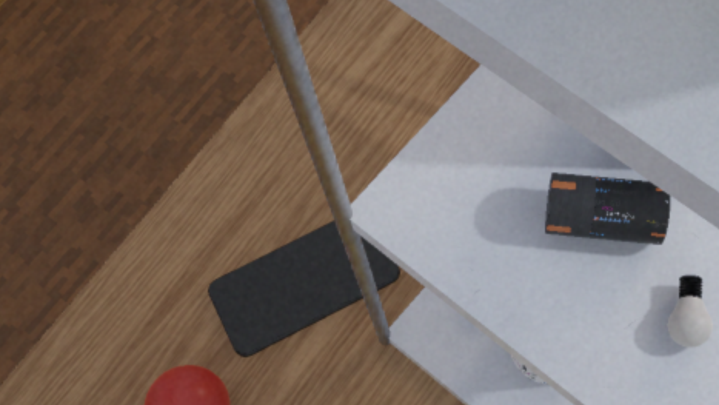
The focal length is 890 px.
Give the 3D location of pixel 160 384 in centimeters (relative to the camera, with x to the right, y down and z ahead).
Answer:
(-15.4, 14.2, 69.9)

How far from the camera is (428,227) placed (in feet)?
1.60

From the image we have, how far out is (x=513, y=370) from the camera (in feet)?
2.35

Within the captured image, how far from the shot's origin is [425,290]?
75.1cm

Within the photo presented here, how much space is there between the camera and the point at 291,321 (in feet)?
2.50

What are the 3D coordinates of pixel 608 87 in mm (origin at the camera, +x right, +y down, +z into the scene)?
(61, -28, 214)

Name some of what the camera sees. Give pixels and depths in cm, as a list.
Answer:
- battery (607,208): 44.8 cm
- phone (293,288): 77.3 cm
- bulb (690,314): 43.2 cm

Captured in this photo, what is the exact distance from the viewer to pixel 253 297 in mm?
774

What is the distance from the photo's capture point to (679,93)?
212mm

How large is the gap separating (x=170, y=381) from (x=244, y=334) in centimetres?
8.5

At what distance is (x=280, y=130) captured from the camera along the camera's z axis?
0.84 m

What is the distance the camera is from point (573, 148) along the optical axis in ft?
1.63
